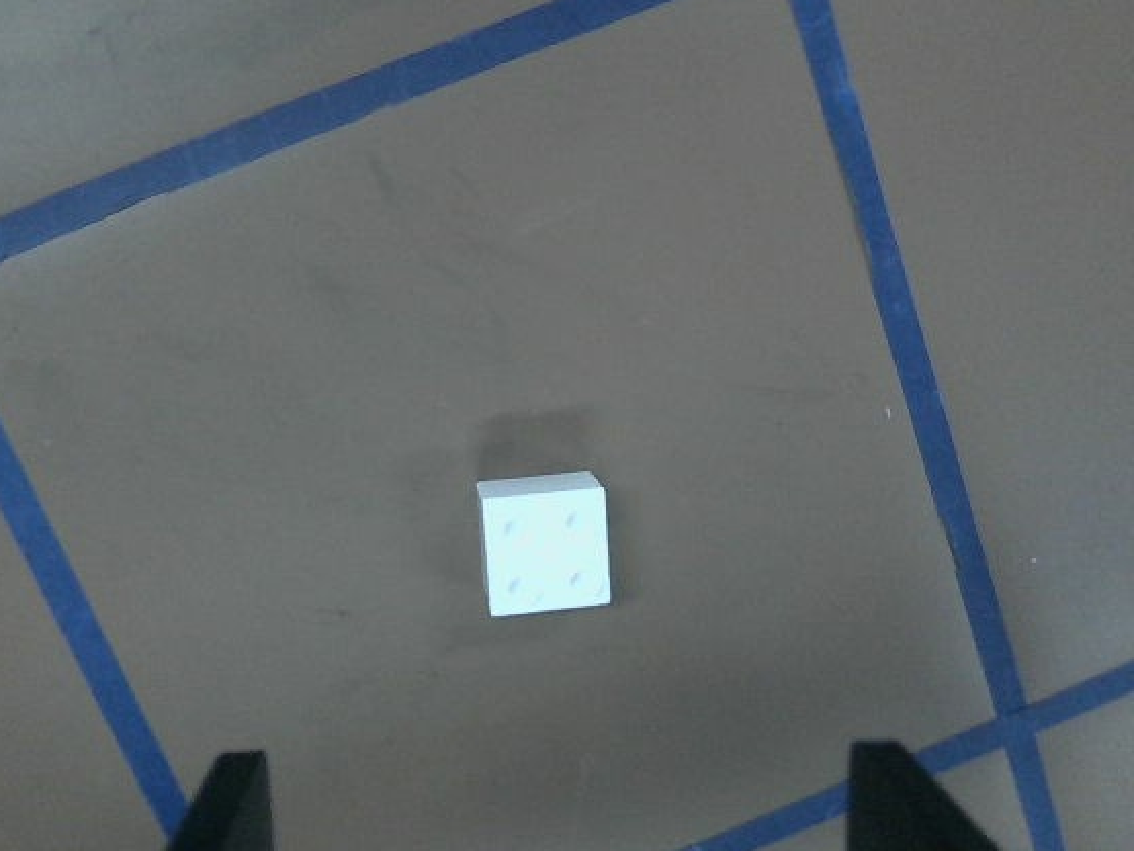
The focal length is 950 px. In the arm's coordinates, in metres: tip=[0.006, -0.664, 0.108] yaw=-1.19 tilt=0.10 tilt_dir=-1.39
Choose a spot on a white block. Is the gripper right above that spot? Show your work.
White block: at (545, 522)
Spot straight below the gripper: (496, 608)
Offset right in the image ≈ 0.013 m
Offset up in the image ≈ 0.022 m
Image right, in the arm's axes = (cos(yaw), sin(yaw)) = (cos(-1.19), sin(-1.19)) = (0.372, -0.928)
Image up, in the arm's axes = (-sin(yaw), cos(yaw)) = (0.928, 0.372)
Move = offset right × image right + offset up × image up = 0.013 × (0.372, -0.928) + 0.022 × (0.928, 0.372) = (0.025, -0.004) m
Goal = tip + move = (0.006, -0.664) + (0.025, -0.004) = (0.031, -0.668) m
Length of the move = √(0.025² + (-0.004)²) = 0.025 m
Lined up (within 0.02 m)? 0.025 ≥ 0.02, so no
